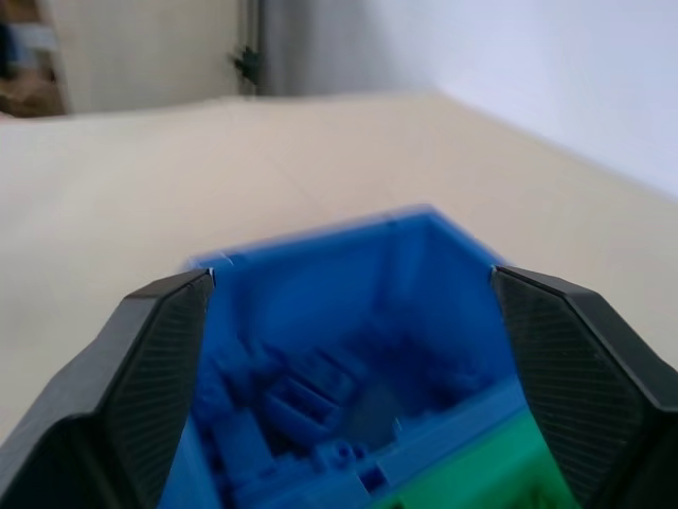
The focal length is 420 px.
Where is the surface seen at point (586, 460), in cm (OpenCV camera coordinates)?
(4.1, 3.4, 6.6)

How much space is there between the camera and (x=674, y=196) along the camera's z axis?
49.0 centimetres

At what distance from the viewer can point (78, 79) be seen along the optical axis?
0.878 m

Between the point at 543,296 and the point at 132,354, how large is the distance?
7.1 cm

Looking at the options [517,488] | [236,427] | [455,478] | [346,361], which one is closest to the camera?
[455,478]

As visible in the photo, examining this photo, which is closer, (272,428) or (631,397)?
(631,397)

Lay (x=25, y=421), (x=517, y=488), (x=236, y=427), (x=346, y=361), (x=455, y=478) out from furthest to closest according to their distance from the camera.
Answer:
(x=346, y=361) → (x=236, y=427) → (x=517, y=488) → (x=455, y=478) → (x=25, y=421)

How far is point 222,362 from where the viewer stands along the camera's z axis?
0.658 ft

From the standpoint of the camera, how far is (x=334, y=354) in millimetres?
231

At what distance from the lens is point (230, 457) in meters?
0.167

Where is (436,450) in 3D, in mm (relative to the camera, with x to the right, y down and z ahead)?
(32, 61, 127)

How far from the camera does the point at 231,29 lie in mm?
957

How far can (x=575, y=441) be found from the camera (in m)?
0.069

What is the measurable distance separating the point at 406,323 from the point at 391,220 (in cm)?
6.4

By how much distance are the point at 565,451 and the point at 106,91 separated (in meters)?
1.070

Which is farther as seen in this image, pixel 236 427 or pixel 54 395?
pixel 236 427

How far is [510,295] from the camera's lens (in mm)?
93

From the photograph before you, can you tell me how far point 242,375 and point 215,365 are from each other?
0.014 metres

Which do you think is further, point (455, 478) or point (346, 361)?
point (346, 361)

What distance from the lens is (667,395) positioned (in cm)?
5.6

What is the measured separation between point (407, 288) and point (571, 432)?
7.14 inches

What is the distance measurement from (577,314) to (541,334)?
1.1cm

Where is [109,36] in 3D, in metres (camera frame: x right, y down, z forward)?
(-0.459, -0.443, 0.857)
